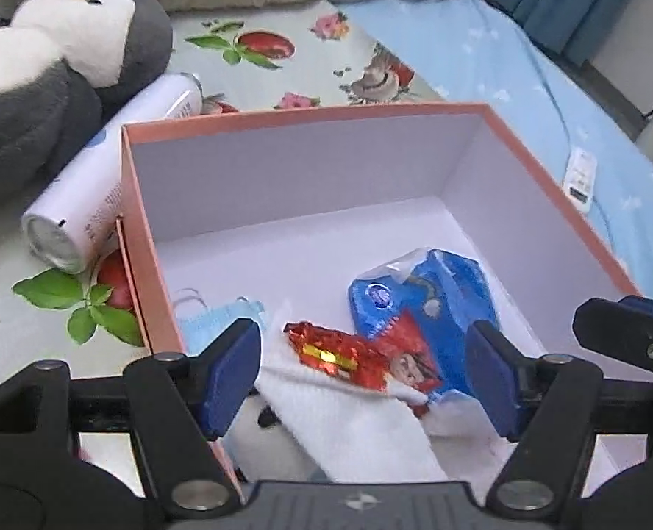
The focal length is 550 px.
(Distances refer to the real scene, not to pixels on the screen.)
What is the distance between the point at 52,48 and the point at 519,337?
1.498 ft

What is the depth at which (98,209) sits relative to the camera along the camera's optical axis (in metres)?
0.363

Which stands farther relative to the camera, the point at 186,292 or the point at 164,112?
the point at 164,112

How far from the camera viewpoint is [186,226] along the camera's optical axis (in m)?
0.414

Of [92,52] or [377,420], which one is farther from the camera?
[92,52]

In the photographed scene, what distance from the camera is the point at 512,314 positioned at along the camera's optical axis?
1.522 feet

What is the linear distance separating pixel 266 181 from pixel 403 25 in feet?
1.526

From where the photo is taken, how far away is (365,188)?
47.4cm

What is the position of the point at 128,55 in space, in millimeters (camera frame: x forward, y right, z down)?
(417, -169, -171)

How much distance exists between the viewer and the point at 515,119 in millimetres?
674

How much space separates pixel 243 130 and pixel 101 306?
162 millimetres

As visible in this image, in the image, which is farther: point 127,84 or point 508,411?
point 127,84

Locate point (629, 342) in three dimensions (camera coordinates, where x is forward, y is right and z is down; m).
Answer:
(0.163, 0.100, 0.028)

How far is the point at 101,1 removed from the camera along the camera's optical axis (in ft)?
1.344

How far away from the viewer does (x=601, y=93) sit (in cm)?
208.9

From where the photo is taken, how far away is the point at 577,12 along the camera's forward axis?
1964 millimetres

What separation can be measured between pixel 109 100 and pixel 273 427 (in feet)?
1.009

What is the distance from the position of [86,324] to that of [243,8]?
0.479 meters

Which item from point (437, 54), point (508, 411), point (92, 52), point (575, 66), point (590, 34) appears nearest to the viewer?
point (508, 411)

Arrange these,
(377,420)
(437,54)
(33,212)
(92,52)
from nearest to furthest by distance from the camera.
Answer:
(377,420), (33,212), (92,52), (437,54)

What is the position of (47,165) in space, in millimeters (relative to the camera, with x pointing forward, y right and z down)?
(383, -217, -71)

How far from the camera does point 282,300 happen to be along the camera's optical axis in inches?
16.41

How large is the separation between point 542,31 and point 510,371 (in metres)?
2.402
